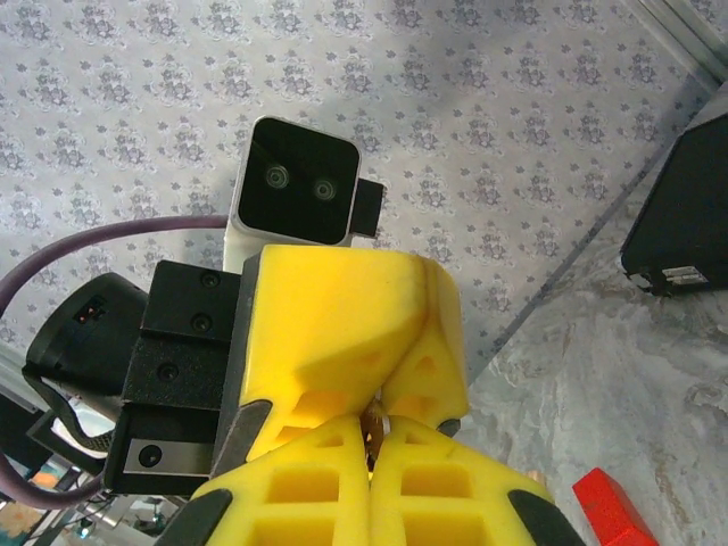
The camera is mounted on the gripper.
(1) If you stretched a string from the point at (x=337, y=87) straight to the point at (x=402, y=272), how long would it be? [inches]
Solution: 24.9 in
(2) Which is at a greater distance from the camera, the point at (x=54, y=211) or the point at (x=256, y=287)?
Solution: the point at (x=54, y=211)
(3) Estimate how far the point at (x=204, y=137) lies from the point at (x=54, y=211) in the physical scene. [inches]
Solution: 9.9 in
